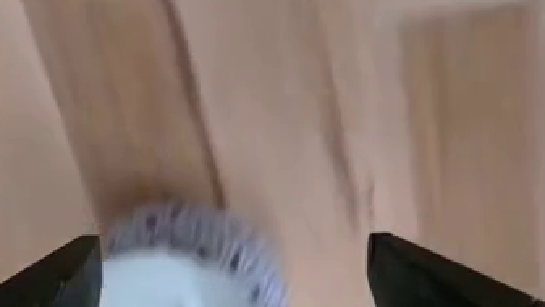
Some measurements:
Input: camera to the spot at pixel (477, 138) distance pls
Output: 15.3 centimetres
Input: The spot at pixel (343, 291) or the spot at pixel (180, 57), which one's closer?
Output: the spot at pixel (180, 57)
Input: So is the spot at pixel (304, 12) further from the camera than 20 centimetres, would you say? Answer yes or no.
Output: no
Input: Find the depth of the spot at pixel (262, 243).
Output: 16.7 centimetres
Input: From the camera, how far is the spot at pixel (246, 83)?
Output: 14.9 centimetres
Input: What is the distance between the camera and the spot at pixel (214, 107)?
Output: 15.2 centimetres
